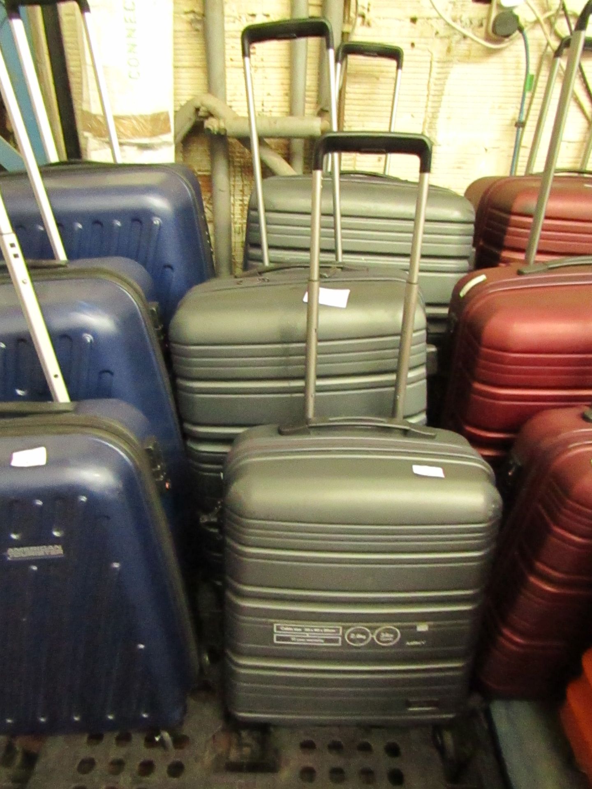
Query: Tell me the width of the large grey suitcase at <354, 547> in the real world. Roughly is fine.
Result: 38 cm
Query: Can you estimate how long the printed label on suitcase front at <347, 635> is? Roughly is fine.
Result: 23 cm
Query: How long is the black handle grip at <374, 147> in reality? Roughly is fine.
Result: 15 cm
